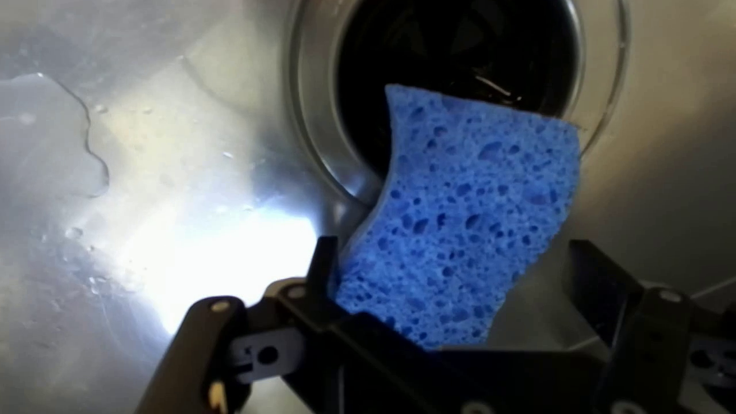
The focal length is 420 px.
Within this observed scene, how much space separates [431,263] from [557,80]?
0.283 feet

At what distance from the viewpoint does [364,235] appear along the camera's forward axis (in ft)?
0.492

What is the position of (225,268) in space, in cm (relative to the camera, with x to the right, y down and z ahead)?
(-5.8, 2.4, 17.0)

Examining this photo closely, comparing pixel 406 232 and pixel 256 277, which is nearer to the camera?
pixel 406 232

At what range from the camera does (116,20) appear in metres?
0.129

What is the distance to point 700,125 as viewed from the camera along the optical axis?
0.161 metres

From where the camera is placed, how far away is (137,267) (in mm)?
165

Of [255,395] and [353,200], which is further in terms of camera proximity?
[255,395]

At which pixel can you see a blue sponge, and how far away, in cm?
(460,224), 15.0 cm

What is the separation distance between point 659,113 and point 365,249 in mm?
122

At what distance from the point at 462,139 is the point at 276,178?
6.9 centimetres

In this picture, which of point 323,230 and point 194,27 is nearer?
point 194,27

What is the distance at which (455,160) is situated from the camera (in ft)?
0.477

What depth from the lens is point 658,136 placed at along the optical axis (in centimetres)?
16.3

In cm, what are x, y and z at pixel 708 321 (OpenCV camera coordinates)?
(9.0, 3.0, 11.3)

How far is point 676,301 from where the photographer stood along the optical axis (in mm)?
113

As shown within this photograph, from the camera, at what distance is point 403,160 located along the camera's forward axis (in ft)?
0.477

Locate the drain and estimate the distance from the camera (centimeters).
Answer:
(316, 75), 14.5 centimeters

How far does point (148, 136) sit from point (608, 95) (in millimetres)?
165
